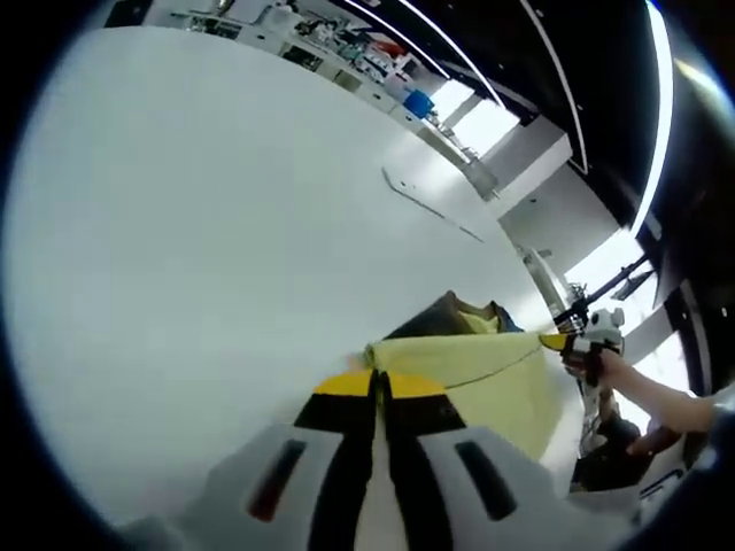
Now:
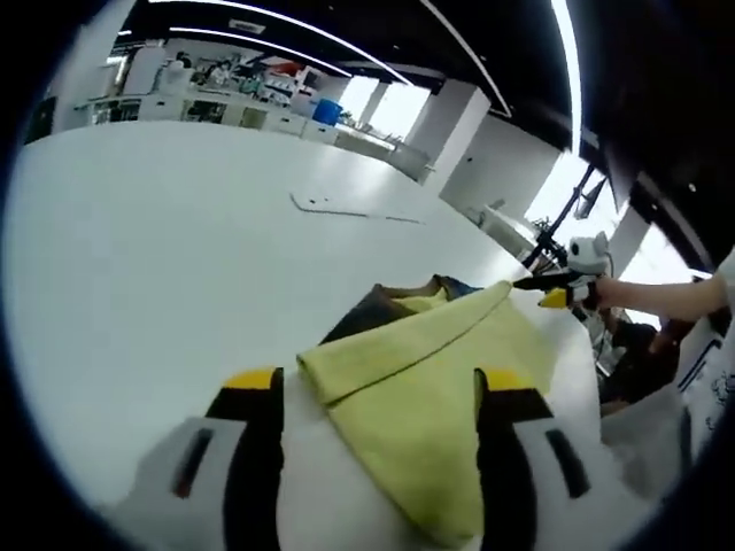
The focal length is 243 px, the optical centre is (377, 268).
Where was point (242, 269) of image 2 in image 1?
[330, 225]
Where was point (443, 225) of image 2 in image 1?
[502, 256]
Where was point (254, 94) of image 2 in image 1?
[351, 62]
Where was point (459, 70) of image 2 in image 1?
[553, 110]
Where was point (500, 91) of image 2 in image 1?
[584, 145]
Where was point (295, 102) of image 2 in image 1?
[389, 83]
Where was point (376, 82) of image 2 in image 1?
[470, 92]
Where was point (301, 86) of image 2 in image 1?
[399, 70]
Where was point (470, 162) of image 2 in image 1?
[533, 203]
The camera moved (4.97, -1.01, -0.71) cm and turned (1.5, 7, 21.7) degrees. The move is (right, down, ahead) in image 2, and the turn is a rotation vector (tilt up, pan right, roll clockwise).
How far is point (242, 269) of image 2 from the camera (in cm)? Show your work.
In image 1: (330, 225)
Lens distortion: too large to triangulate
Depth ≈ 19.3 cm
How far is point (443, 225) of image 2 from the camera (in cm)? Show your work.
In image 1: (502, 256)
Lens distortion: too large to triangulate
Depth ≈ 62.1 cm
